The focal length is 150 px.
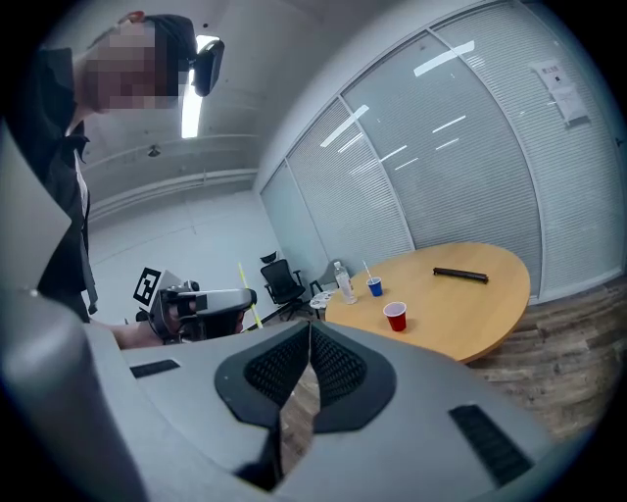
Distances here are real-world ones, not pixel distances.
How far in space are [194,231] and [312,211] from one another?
2.18 meters

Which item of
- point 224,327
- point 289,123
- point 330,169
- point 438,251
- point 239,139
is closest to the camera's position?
point 224,327

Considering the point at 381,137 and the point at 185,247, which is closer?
the point at 381,137

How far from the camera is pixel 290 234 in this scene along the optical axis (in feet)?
8.36

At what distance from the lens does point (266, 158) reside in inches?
90.14

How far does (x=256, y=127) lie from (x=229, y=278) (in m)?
2.87

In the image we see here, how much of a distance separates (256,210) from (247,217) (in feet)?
0.80

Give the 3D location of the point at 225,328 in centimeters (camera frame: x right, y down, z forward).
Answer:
(-12.8, 11.6, 18.1)

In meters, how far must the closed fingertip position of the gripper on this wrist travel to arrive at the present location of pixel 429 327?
0.48

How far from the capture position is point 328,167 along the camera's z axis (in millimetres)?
1543

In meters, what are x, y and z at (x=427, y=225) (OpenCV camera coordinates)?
(0.941, -0.190, 1.041)

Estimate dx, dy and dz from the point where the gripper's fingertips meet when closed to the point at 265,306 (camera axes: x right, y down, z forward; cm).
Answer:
(-93.2, 105.6, 257.1)

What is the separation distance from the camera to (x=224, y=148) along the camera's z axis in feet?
7.55

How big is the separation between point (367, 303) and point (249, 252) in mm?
2565

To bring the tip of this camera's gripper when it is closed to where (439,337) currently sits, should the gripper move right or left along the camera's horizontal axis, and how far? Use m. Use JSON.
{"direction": "right", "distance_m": 0.357}

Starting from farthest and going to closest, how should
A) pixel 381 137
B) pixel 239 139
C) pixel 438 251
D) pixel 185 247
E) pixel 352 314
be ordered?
1. pixel 239 139
2. pixel 185 247
3. pixel 381 137
4. pixel 438 251
5. pixel 352 314

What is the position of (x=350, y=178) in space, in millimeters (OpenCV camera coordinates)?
(374, -717, 1411)

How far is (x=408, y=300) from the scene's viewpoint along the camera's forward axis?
53.9cm

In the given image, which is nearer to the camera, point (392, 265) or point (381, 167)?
point (392, 265)

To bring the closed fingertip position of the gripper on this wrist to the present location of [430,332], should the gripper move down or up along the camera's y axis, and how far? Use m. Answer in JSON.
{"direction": "down", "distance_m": 0.195}

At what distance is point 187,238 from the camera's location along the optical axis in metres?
2.19

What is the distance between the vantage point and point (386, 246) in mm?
1379

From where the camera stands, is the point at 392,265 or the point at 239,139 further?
the point at 239,139

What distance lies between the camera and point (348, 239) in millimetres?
1701

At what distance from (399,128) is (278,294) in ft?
9.19

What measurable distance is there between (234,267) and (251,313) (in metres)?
0.92

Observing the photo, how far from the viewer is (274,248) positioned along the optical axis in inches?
118.09
